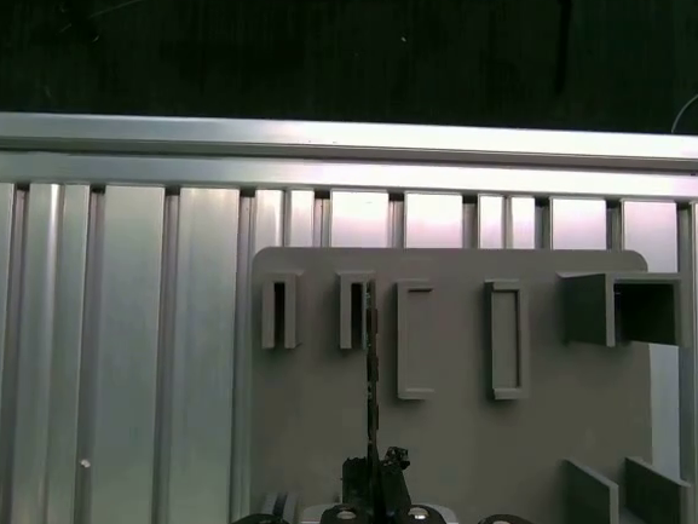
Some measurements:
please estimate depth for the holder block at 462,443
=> 9.5 inches
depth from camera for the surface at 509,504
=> 9.4 inches
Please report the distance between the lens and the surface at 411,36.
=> 43.8 inches
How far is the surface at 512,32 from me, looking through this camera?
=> 44.5 inches
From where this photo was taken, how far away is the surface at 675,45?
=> 45.6 inches
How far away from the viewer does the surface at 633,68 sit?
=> 45.1 inches
